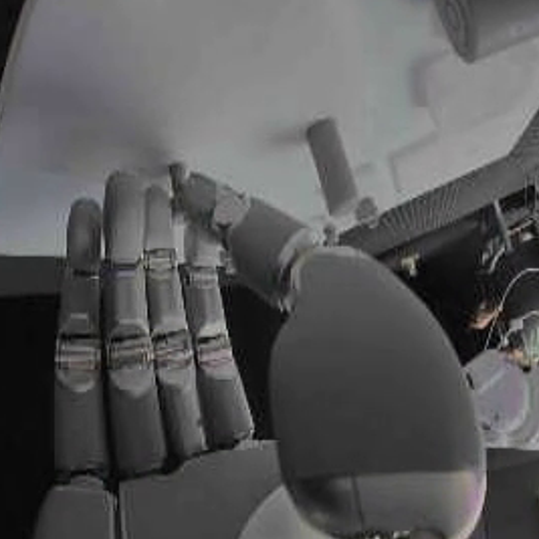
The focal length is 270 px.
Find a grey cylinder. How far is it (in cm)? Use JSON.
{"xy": [330, 158], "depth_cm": 12.1}
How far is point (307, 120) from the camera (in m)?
0.13
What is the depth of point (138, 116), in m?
0.10
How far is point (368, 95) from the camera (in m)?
0.13
